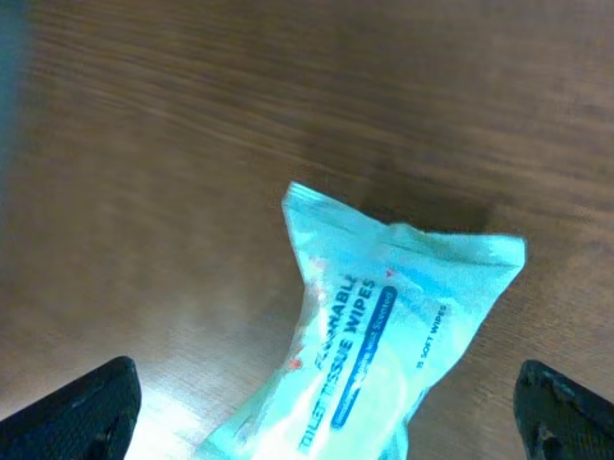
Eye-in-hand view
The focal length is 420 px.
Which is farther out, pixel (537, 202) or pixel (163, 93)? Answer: pixel (163, 93)
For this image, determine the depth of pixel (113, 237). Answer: 24.9 centimetres
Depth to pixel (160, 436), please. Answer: 22.9 centimetres
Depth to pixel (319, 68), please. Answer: 19.0 centimetres
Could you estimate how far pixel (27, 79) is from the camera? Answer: 29.0 centimetres
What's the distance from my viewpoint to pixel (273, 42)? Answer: 20.1 centimetres
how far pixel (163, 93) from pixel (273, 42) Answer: 7.2 centimetres
